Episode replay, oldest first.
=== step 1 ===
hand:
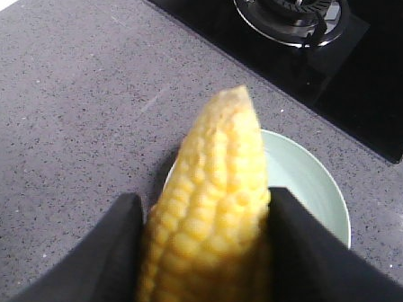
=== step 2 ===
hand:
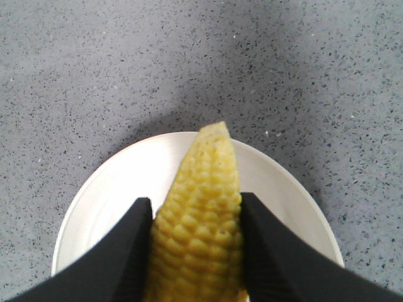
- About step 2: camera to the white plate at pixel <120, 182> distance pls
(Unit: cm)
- Roughly 23.1 cm.
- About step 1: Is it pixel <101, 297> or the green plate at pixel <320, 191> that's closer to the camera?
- Pixel <101, 297>.
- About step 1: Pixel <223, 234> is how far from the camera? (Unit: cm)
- Roughly 10.2 cm.
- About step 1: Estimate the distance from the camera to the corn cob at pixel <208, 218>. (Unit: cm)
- Roughly 10.3 cm.
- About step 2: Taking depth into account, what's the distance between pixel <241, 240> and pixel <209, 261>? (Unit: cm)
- Roughly 1.3 cm.
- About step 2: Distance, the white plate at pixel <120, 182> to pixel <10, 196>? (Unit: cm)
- Roughly 11.5 cm.
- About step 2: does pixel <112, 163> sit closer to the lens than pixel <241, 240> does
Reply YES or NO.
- NO.
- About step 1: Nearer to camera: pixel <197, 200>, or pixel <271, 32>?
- Pixel <197, 200>.
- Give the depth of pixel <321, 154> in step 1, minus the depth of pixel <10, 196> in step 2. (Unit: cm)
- 27.3 cm.
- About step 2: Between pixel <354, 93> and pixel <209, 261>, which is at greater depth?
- Pixel <354, 93>.
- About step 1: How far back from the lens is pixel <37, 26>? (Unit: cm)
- Roughly 56.3 cm.
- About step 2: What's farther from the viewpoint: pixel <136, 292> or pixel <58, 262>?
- Pixel <58, 262>.
